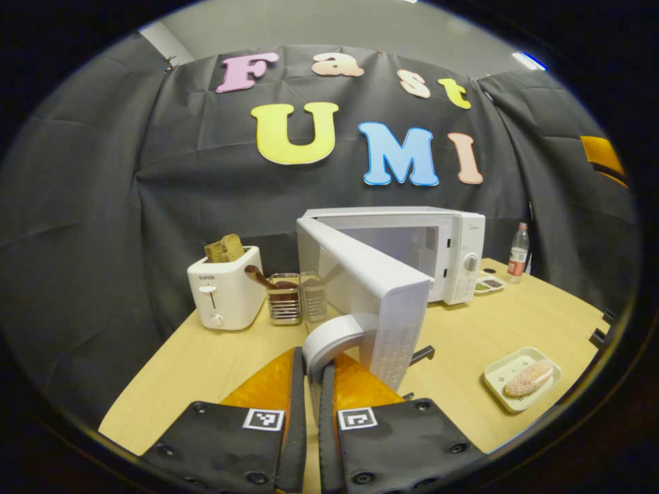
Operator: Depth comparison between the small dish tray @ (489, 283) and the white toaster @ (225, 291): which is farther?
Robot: small dish tray
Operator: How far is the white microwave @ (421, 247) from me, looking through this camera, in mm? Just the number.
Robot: 564
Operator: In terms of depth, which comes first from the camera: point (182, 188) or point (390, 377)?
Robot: point (390, 377)
